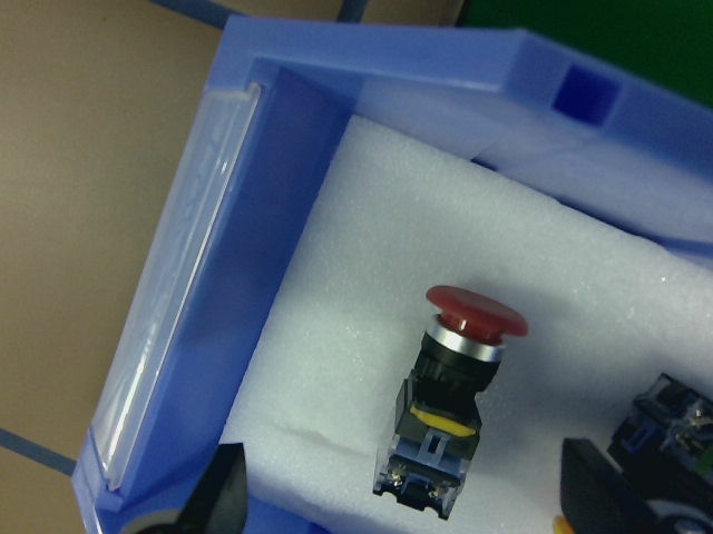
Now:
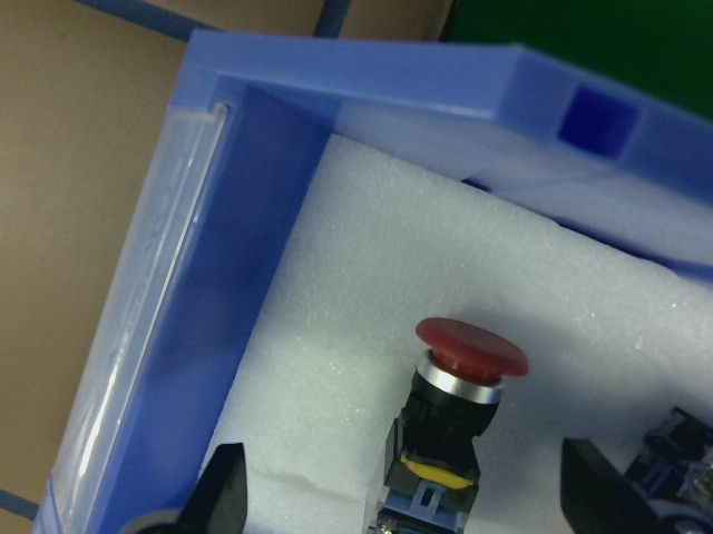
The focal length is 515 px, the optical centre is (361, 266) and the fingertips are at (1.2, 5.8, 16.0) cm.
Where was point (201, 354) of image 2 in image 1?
[230, 316]
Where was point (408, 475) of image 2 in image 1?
[417, 423]
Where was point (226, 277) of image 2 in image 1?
[255, 246]
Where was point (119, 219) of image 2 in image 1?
[153, 193]
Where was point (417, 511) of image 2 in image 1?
[424, 457]
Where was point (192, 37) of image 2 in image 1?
[228, 22]
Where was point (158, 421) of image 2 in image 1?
[191, 375]
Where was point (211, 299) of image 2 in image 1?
[241, 267]
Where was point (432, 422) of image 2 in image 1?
[440, 378]
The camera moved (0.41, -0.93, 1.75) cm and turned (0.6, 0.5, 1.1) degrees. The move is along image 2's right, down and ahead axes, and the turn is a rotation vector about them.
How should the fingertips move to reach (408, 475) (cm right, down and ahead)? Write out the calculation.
Match in image 1: (417, 423)
Lens distortion: small
With the camera's turn undone = (417, 423) rotated by (-0.6, -0.5, -1.1) degrees = (416, 428)
Shift in y = 428 - 475 = -47 px
Pixels from centre = 428 - 266 = 162 px
Depth = (focal length × move down - pixels from centre × move ahead) / shift = (515 × (-0.93) - 162 × 1.75) / (-47) = (-478.95 - 283.5) / (-47) = -762.45 / (-47) = 16.2 cm
Right of the camera = (x - centre x) × depth / focal length = (408 - 361) × 16.2 / 515 = 1.5 cm
Down from the camera = (y - centre y) × depth / focal length = (475 - 266) × 16.2 / 515 = 6.6 cm
From the fingertips = (right, down, depth) - fingertips = (1.5, 6.6, 16.2) - (1.2, 5.8, 16.0) = (0.3, 0.8, 0.2) cm
Would the fingertips close on that exact spot? yes
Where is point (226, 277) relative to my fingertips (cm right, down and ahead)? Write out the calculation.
Match in image 1: (255, 246)
Lens distortion: small
With the camera's turn undone = (255, 246) rotated by (-0.6, -0.5, -1.1) degrees = (250, 253)
Shift in x = 250 - 226 = 24 px
Pixels from centre = 250 - 361 = -111 px
Depth = (focal length × move right - pixels from centre × move ahead) / shift = (515 × 0.41 - (-111) × 1.75) / 24 = (211.15 - (-194.25)) / 24 = 405.4 / 24 = 16.9 cm
Right of the camera = (x - centre x) × depth / focal length = (226 - 361) × 16.9 / 515 = -4.4 cm
Down from the camera = (y - centre y) × depth / focal length = (277 - 266) × 16.9 / 515 = 0.4 cm
From the fingertips = (right, down, depth) - fingertips = (-4.4, 0.4, 16.9) - (1.2, 5.8, 16.0) = (-5.6, -5.4, 0.9) cm
Would the fingertips close on that exact spot? no
